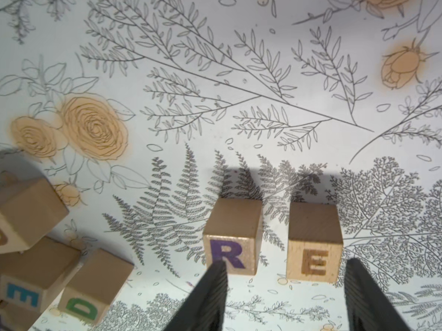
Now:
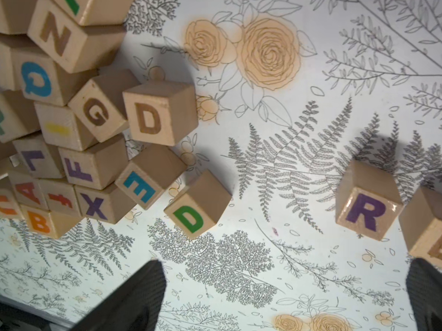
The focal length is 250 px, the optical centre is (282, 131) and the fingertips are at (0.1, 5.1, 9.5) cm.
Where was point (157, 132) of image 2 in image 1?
[6, 242]
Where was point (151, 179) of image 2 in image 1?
[29, 284]
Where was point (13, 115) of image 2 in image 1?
out of view
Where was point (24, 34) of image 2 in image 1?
out of view
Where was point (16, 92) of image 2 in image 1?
out of view
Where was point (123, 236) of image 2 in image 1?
out of view
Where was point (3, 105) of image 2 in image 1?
out of view
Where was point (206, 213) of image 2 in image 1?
[94, 298]
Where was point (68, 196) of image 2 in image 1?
out of view
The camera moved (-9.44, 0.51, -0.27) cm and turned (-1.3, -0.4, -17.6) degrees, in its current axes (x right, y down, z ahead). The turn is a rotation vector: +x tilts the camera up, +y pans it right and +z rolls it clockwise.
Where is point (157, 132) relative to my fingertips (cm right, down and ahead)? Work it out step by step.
Match in image 1: (6, 242)
Lens distortion: small
Without the rotation = (6, 242) rotated by (1.3, 0.4, 17.6) degrees = (-8, 148)
Disparity in x = -8 - 157 = -165 px
Pixels from centre = -8 - 282 = -290 px
Depth = (focal length * move right - pixels from centre * move ahead) / disparity = (250 * (-9.44) - (-290) * (-0.27)) / (-165) = (-2360 - 78.3) / (-165) = -2438.3 / (-165) = 14.8 cm
Right of the camera = (x - centre x) * depth / focal length = (157 - 282) * 14.8 / 250 = -7.4 cm
Down from the camera = (y - centre y) * depth / focal length = (132 - 131) * 14.8 / 250 = 0.1 cm
From the fingertips = (right, down, depth) - fingertips = (-7.4, 0.1, 14.8) - (0.1, 5.1, 9.5) = (-7.5, -5.0, 5.3) cm
Is that point where the fingertips would close? no
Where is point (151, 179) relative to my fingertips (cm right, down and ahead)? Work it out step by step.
Match in image 1: (29, 284)
Lens distortion: small
Without the rotation = (29, 284) rotated by (1.3, 0.4, 17.6) degrees = (2, 194)
Disparity in x = 2 - 151 = -149 px
Pixels from centre = 2 - 282 = -280 px
Depth = (focal length * move right - pixels from centre * move ahead) / disparity = (250 * (-9.44) - (-280) * (-0.27)) / (-149) = (-2360 - 75.6) / (-149) = -2435.6 / (-149) = 16.3 cm
Right of the camera = (x - centre x) * depth / focal length = (151 - 282) * 16.3 / 250 = -8.5 cm
Down from the camera = (y - centre y) * depth / focal length = (179 - 131) * 16.3 / 250 = 3.1 cm
From the fingertips = (right, down, depth) - fingertips = (-8.5, 3.1, 16.3) - (0.1, 5.1, 9.5) = (-8.6, -2.0, 6.8) cm
Is that point where the fingertips would close? no
